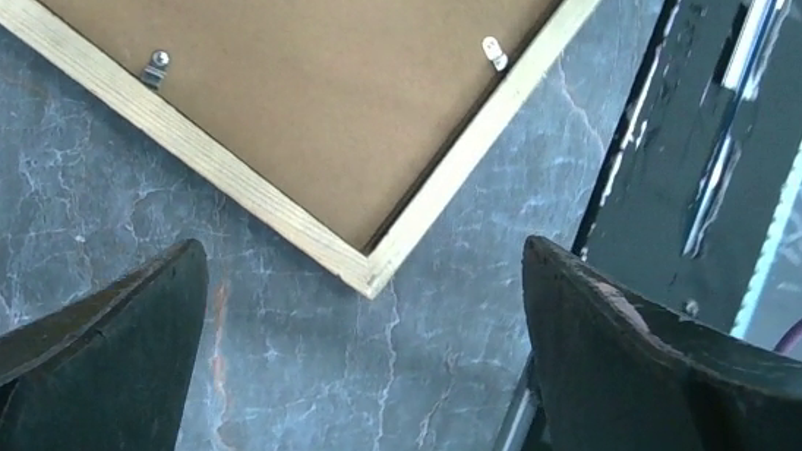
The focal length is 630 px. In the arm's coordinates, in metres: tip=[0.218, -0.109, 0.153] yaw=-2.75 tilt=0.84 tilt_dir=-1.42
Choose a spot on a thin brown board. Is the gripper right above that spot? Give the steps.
Thin brown board: pixel (357, 122)
Where the gripper would land: (289, 198)
Gap right in the picture ≈ 0.033 m
Gap up in the picture ≈ 0.033 m
Picture right, in the arm's axes = (cos(yaw), sin(yaw)) = (cos(-2.75), sin(-2.75)) = (-0.924, -0.382)
Picture up, in the arm's axes = (-sin(yaw), cos(yaw)) = (0.382, -0.924)
Move = gap right × picture right + gap up × picture up = 0.033 × (-0.924, -0.382) + 0.033 × (0.382, -0.924) = (-0.018, -0.043) m
New position = tip + move = (0.218, -0.109) + (-0.018, -0.043) = (0.200, -0.152) m
Distance to move = √((-0.018)² + (-0.043)²) = 0.047 m
Lined up (within 0.02 m)? 0.047 ≥ 0.02, so no
